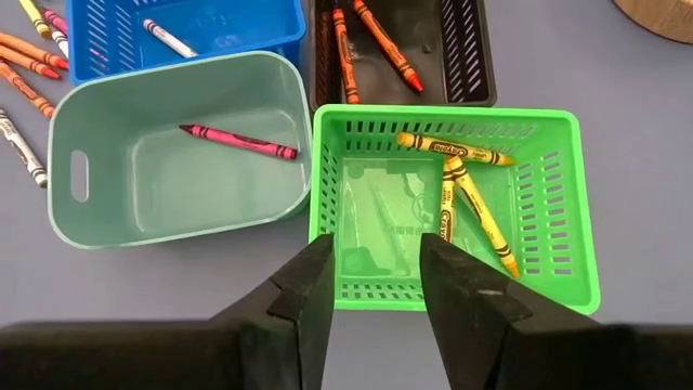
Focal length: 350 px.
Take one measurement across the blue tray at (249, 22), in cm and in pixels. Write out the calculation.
Actual span: about 14.9 cm
Edge pixels: (68, 42), (299, 42)
Span in pixels = 299 - 68 = 231 px
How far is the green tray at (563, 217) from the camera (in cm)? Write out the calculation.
Actual span: about 15.2 cm
Edge pixels: (311, 206), (589, 212)
Span in pixels = sqrt((589 - 311)^2 + (212 - 206)^2) = 278 px
Depth = focal length * actual span / span in pixels = 350 * 15.2 / 278 = 19.1 cm
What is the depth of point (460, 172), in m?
0.229
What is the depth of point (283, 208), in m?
0.251
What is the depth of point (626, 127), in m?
0.259
